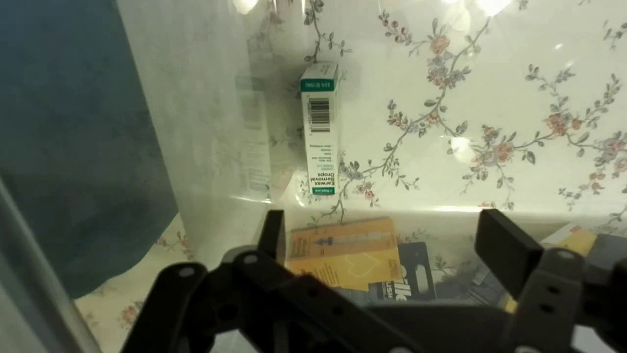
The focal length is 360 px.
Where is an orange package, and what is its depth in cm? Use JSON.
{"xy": [346, 252], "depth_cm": 35.7}
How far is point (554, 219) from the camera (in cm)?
36.9
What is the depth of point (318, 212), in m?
0.387
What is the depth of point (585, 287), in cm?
11.1
